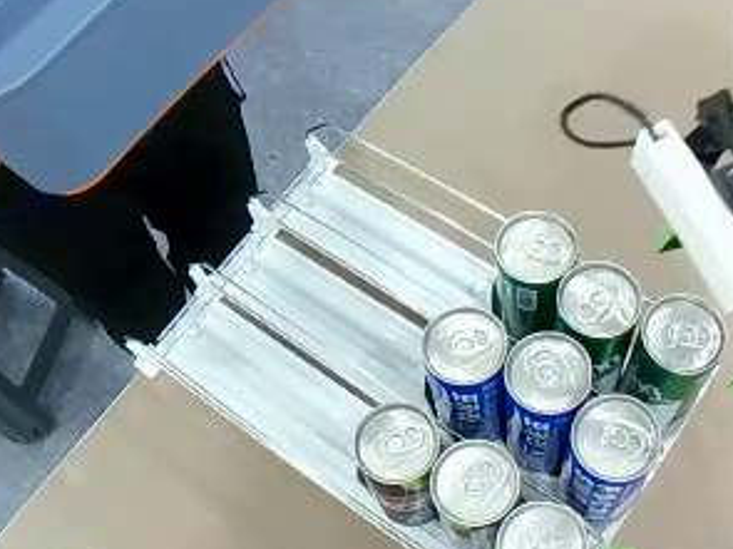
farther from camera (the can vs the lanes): lanes
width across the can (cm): 4
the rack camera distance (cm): 71
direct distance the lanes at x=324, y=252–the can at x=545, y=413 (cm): 28
